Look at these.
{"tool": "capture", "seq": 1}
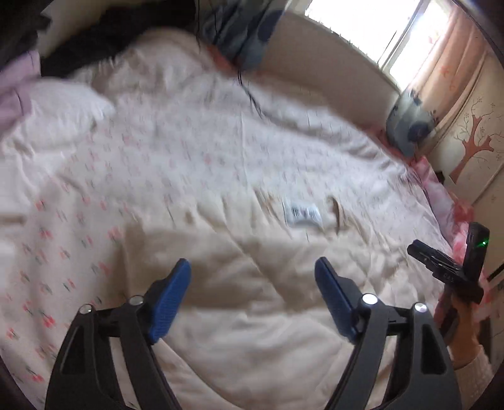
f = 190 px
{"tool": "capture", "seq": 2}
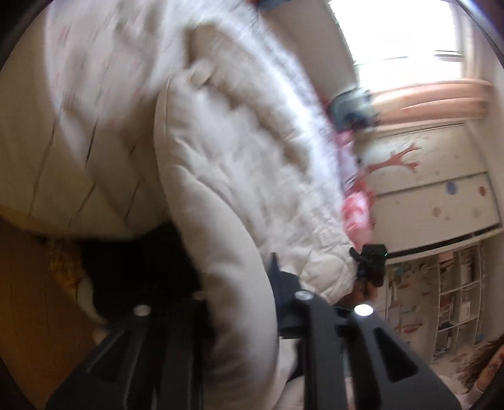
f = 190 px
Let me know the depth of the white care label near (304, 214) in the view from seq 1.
I'd say 31.6 cm.

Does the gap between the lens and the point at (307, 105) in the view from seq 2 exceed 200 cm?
No.

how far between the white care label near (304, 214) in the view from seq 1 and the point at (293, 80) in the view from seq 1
It comes to 81.6 cm.

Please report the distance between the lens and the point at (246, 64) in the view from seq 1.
Somewhere near 65.2 cm.

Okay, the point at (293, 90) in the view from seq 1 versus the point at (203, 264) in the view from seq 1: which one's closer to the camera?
It's the point at (203, 264) in the view from seq 1.

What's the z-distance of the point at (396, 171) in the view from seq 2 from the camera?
Approximately 144.6 cm.

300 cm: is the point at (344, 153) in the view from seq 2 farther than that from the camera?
No.

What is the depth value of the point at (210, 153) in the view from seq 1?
Approximately 34.0 cm.

